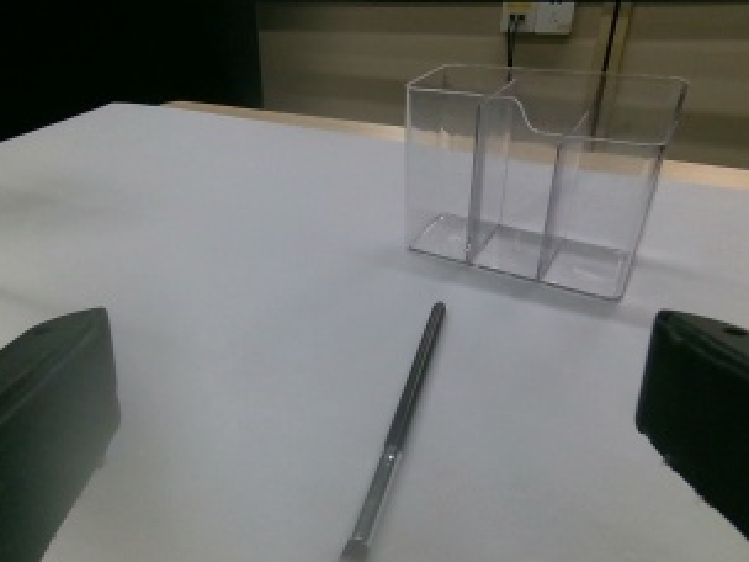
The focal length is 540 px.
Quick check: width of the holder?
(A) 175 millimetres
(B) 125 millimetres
(B)
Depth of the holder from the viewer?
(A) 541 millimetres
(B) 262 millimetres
(B)
